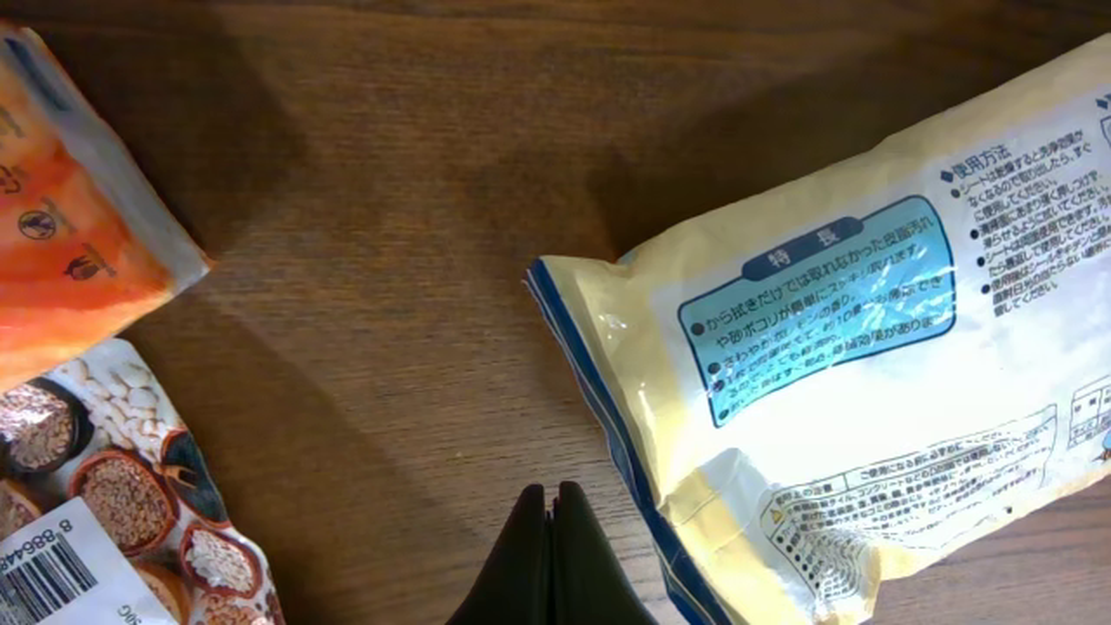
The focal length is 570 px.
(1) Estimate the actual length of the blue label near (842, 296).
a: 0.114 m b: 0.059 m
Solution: b
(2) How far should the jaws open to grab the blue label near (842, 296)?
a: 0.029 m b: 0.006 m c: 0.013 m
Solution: a
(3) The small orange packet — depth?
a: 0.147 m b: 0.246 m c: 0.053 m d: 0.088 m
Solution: d
